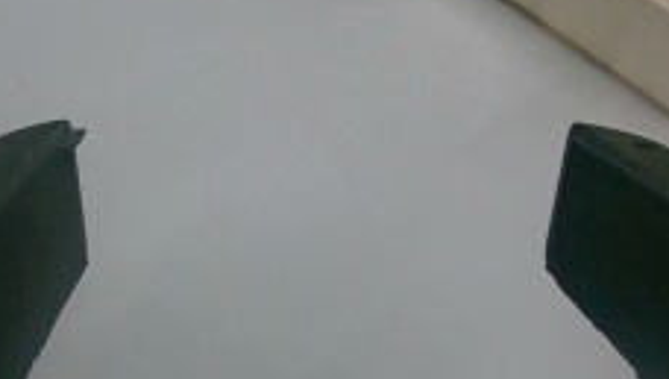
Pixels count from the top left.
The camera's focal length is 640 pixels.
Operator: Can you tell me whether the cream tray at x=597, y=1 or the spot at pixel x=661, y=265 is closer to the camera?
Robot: The spot at pixel x=661, y=265.
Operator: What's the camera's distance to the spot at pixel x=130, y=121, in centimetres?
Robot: About 27.1 cm.
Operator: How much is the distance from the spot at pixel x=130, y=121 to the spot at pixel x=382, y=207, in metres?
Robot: About 0.115 m.
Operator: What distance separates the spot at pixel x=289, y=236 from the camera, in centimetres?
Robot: About 24.9 cm.
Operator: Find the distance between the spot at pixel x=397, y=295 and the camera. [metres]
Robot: About 0.243 m.
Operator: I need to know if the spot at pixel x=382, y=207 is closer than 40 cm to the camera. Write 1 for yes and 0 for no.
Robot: 1
